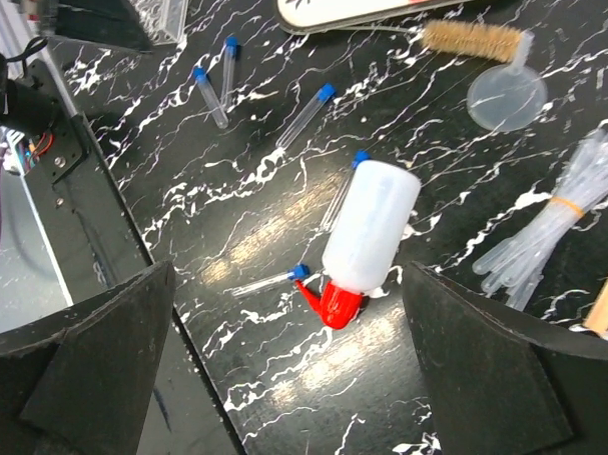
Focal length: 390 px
[request] In the camera's view, should the gripper head right or left to get from the funnel near x=505, y=97 to the bottle near x=372, y=227?
[reply] left
[request] Suppose I rotate this shot 90° counterclockwise to make it portrait. Will the brush near x=473, y=40 sit lower or higher in the frame than the bottle near x=372, y=227?
[reply] higher
[request] If the image were displayed upside down on a monitor, which of the bottle near x=372, y=227 or the brush near x=473, y=40 would a viewer see further up the screen?
[reply] the bottle
[request] In the camera's view, would moving the gripper a little to the right bring it sideways nearer to the funnel near x=505, y=97?
[reply] yes
[request] If a horizontal line swept up the image from its bottom edge, which would it touch first, the bottle near x=372, y=227 or the brush near x=473, y=40?
[reply] the bottle
